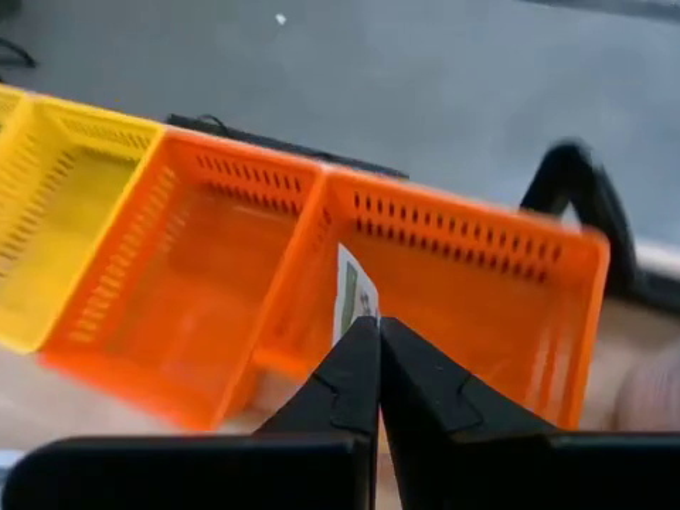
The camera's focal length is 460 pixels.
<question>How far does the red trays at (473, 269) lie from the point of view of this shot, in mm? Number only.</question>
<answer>280</answer>
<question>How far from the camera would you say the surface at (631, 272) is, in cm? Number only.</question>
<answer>23.6</answer>
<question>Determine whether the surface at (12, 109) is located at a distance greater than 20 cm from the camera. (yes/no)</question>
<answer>Yes.</answer>
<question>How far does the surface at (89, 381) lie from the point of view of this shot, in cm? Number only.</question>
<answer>23.0</answer>
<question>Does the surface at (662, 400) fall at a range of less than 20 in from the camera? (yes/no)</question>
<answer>Yes.</answer>
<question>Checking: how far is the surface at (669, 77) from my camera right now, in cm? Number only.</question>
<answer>126.6</answer>
